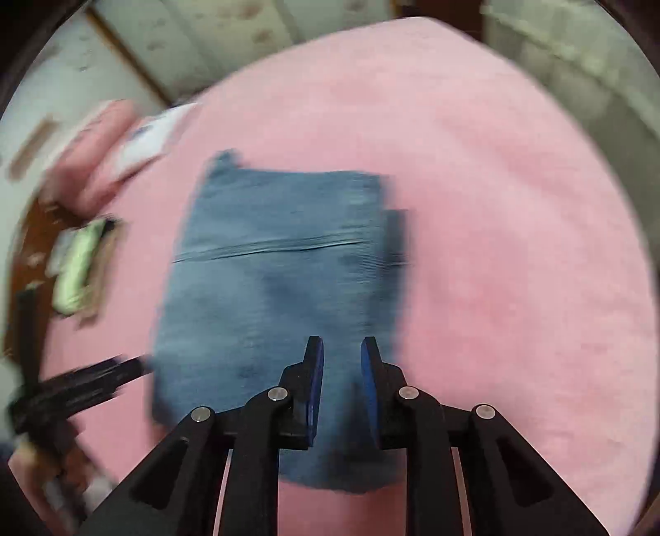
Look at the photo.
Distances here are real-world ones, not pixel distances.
The distance of pixel (x=122, y=351) from pixel (x=121, y=342) is about 21 mm.
The depth at pixel (x=121, y=342) is 356 mm.
The picture puts pixel (x=122, y=351) at a depth of 345 mm.
